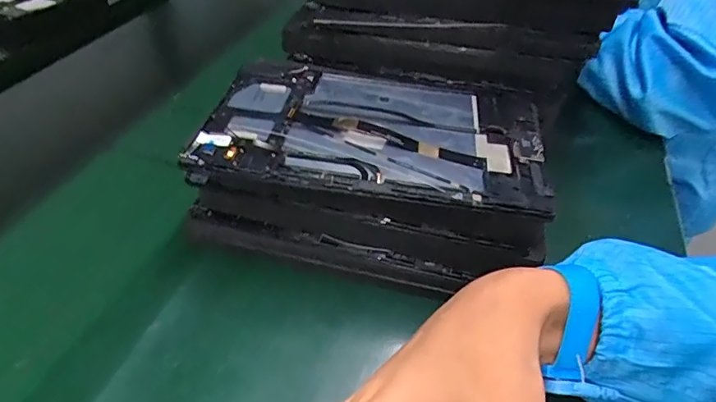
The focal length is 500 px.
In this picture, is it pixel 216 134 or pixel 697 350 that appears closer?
pixel 697 350

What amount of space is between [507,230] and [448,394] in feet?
0.442

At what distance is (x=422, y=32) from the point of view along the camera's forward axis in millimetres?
415

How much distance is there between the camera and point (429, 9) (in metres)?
0.416

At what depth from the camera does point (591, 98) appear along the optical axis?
1.798ft

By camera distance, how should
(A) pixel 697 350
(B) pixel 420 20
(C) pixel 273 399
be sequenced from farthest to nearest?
(B) pixel 420 20 → (C) pixel 273 399 → (A) pixel 697 350

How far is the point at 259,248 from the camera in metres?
0.370

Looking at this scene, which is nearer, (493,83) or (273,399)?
(273,399)

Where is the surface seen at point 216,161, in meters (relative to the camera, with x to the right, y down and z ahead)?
(-0.091, -0.026, 0.325)

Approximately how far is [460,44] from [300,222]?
0.198 m

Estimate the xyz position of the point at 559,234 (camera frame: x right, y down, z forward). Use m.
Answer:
(0.266, 0.044, 0.665)

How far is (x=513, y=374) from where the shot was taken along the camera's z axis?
22.0 centimetres

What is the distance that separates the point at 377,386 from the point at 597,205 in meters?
0.481

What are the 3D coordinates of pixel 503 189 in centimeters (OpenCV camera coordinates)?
(9.3, -0.7, 32.2)

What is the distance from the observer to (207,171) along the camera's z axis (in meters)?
0.322

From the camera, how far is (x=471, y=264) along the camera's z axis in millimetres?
342

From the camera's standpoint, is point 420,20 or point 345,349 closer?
point 345,349

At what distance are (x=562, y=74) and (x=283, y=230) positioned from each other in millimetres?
262

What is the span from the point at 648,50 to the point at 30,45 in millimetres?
715

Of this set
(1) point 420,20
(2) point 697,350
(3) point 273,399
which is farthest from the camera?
(1) point 420,20

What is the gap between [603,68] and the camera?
1.684 ft

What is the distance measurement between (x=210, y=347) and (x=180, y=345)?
0.019m

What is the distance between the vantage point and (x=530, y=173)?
341 mm
